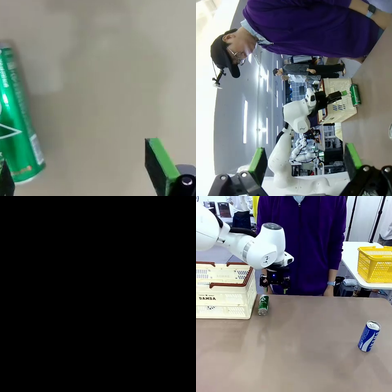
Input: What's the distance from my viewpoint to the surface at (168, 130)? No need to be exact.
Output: about 28 cm
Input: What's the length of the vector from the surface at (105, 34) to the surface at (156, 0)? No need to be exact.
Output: about 7 cm
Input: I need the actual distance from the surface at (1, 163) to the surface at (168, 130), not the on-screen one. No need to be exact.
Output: about 20 cm
